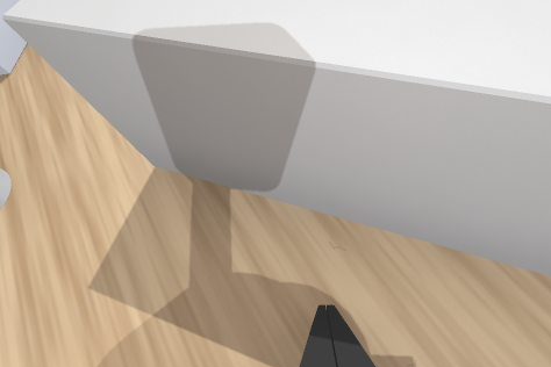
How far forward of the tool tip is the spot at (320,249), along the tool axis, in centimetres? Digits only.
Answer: 2.0
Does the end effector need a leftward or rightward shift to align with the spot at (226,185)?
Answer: left
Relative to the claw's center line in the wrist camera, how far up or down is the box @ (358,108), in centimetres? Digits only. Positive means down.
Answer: -7.7
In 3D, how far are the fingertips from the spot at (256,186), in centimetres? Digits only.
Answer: 6.5
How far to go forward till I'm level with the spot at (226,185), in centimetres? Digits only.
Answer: 4.7
